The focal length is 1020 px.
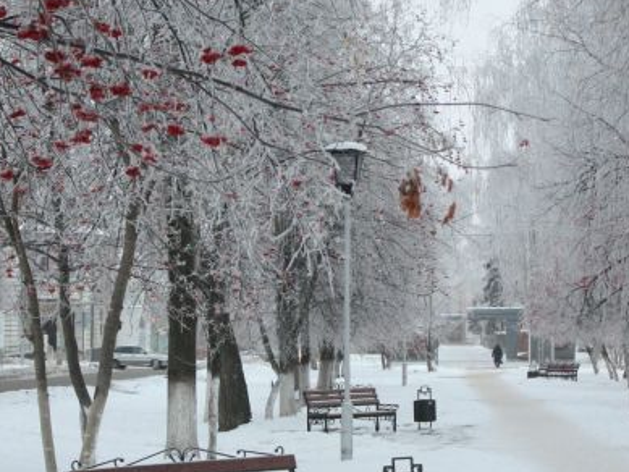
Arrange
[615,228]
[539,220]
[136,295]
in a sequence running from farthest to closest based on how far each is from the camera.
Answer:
[539,220], [615,228], [136,295]

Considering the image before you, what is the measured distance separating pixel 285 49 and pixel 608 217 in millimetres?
10259

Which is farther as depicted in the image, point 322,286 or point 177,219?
point 322,286

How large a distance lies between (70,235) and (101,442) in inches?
406

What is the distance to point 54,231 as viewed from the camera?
11.5 meters

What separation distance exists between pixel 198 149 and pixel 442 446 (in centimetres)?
1035

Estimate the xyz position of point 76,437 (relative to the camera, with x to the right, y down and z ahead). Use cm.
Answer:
(-514, 436, 2211)

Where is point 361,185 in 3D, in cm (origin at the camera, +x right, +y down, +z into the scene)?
(86, -93, 1854)

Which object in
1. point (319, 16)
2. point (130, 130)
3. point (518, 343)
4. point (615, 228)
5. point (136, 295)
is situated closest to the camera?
point (130, 130)

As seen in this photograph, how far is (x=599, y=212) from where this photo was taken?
18.7m

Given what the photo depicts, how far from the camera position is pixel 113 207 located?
10659mm

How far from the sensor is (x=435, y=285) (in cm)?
2270

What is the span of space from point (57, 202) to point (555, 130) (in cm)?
1548

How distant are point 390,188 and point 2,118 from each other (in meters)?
13.7

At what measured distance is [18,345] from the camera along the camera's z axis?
5786cm

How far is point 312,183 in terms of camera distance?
8.62 meters

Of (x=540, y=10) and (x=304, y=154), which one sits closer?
(x=304, y=154)

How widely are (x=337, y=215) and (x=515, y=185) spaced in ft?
50.1

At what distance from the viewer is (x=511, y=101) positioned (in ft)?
91.1

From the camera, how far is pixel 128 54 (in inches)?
180

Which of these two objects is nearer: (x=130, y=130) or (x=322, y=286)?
(x=130, y=130)

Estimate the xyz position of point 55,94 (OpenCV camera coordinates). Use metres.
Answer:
(-1.45, -0.79, 5.76)

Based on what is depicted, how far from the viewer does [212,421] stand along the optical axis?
13638 mm
